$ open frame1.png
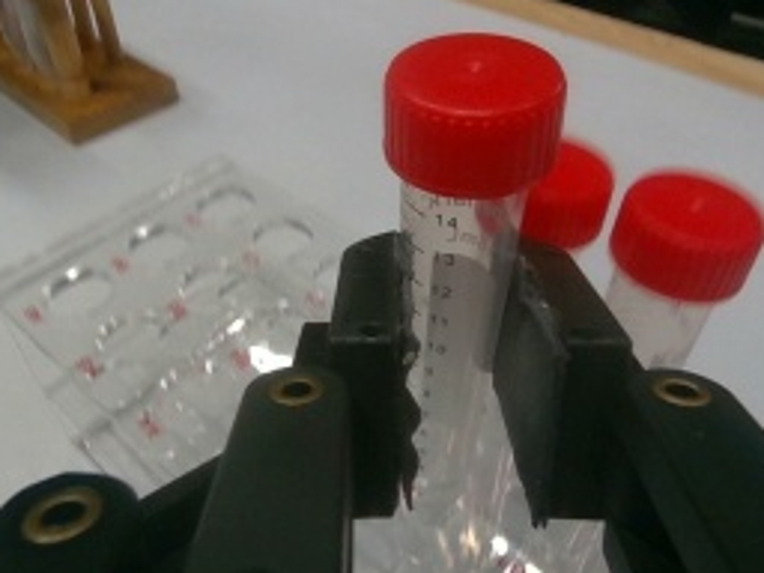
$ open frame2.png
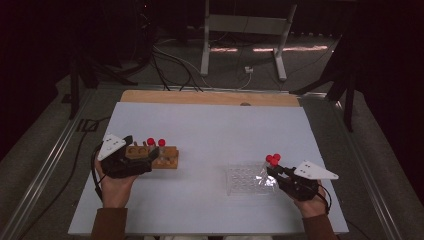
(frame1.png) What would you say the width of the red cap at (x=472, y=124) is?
17 mm

